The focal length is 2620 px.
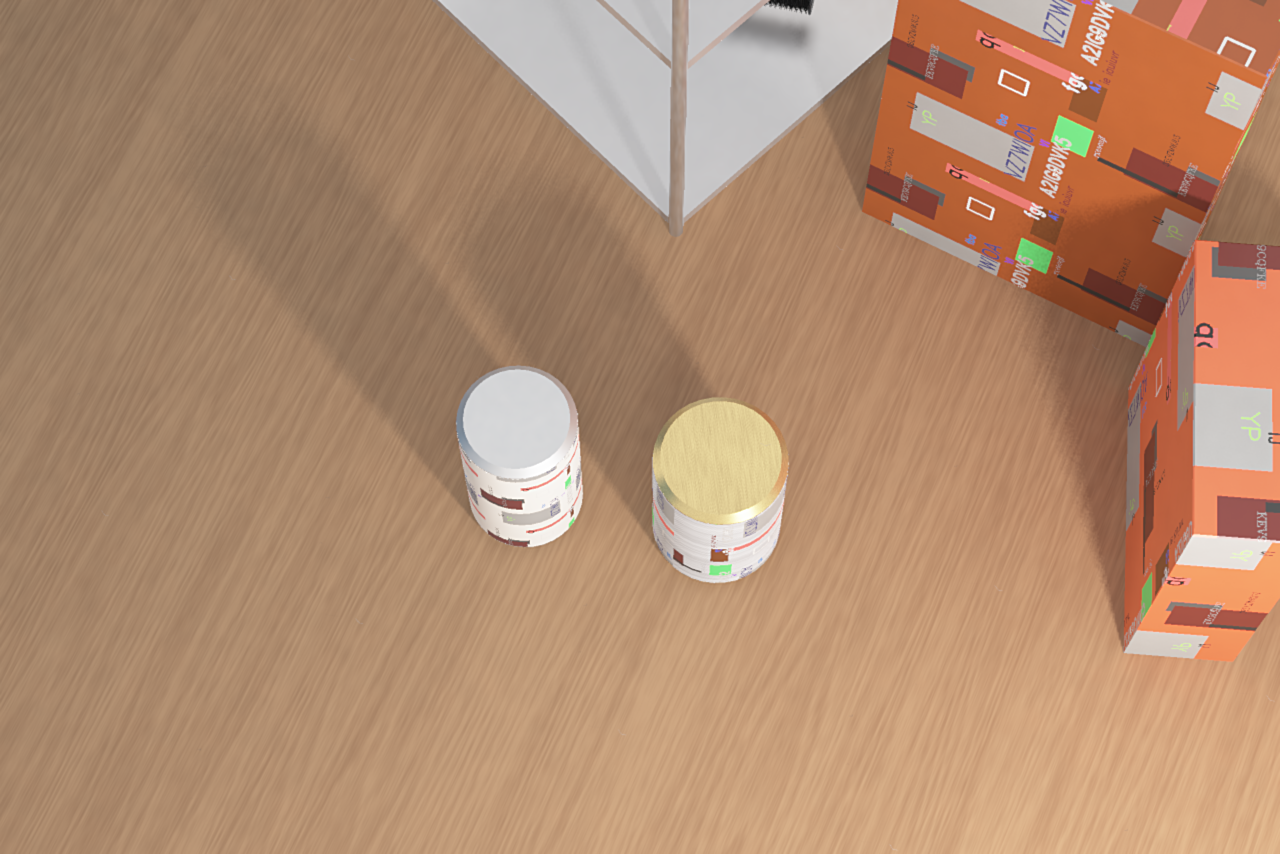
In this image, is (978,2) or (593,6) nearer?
(978,2)

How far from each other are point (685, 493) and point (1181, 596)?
27.0cm

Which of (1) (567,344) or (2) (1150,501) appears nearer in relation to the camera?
(2) (1150,501)

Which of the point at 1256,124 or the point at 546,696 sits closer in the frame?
the point at 546,696

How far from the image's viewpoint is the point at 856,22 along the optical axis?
163.9 cm

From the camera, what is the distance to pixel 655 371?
156.2 centimetres

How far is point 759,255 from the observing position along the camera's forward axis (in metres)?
1.589

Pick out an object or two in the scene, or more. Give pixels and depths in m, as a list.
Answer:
- box [1206, 460]: 1.321 m

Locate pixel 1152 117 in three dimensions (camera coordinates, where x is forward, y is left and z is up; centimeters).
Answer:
(134.2, -26.2, 15.8)

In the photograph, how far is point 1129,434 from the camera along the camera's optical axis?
153.8 cm

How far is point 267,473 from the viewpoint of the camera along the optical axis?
1539 mm

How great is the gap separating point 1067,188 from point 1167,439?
153mm

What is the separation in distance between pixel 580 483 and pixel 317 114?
30.9cm

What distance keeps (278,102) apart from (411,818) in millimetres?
462

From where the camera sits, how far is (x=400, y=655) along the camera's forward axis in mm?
1498

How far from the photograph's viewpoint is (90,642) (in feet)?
4.925

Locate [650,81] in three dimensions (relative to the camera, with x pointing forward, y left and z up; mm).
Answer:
(1624, -7, 214)

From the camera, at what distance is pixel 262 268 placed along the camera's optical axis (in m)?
1.587
